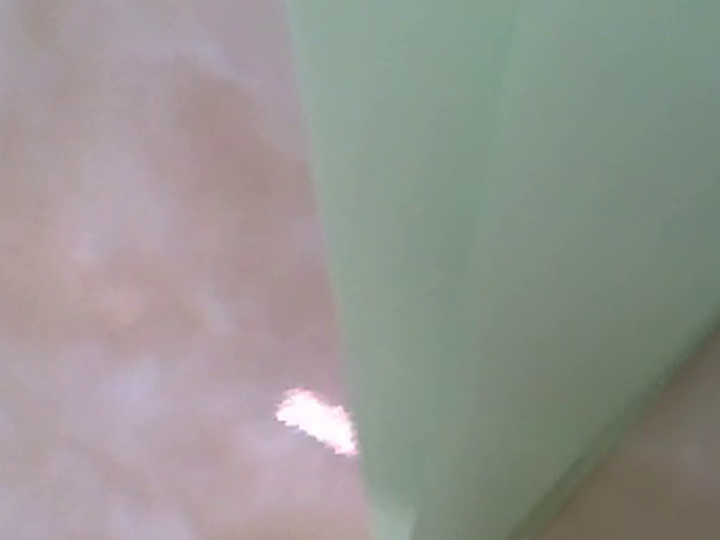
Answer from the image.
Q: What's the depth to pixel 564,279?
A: 0.099 m
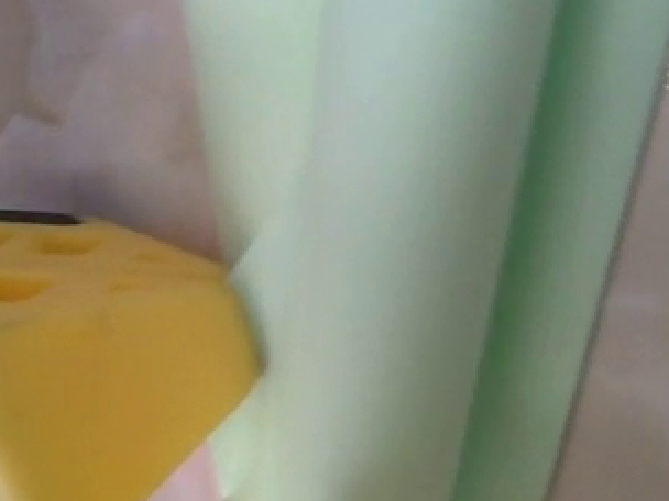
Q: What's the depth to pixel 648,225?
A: 0.080 m
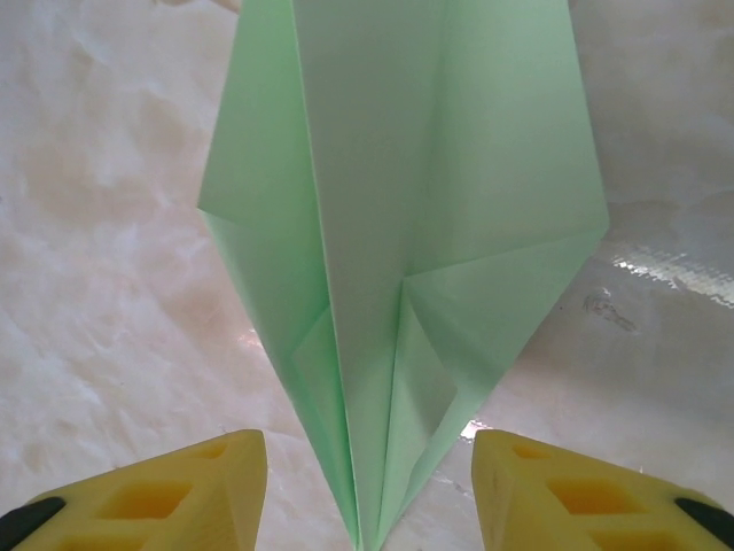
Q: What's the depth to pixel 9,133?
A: 0.176 m
